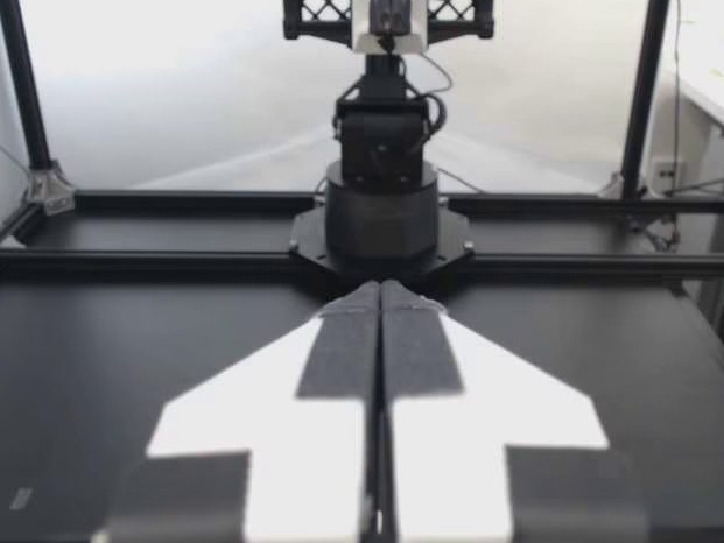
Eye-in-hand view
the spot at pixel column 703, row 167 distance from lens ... 1066 mm.
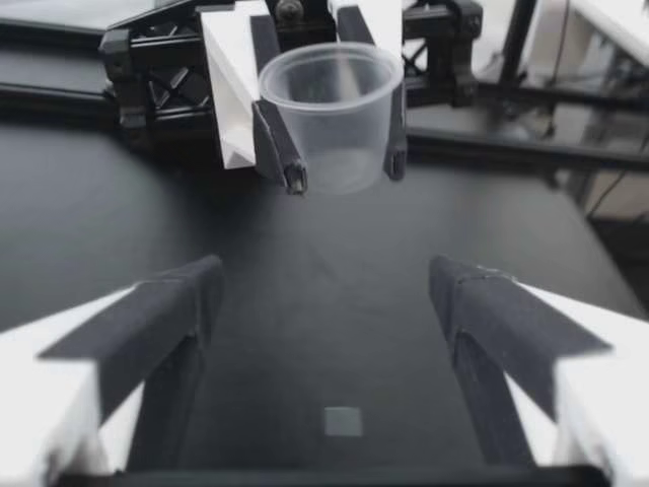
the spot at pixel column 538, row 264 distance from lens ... 454 mm.
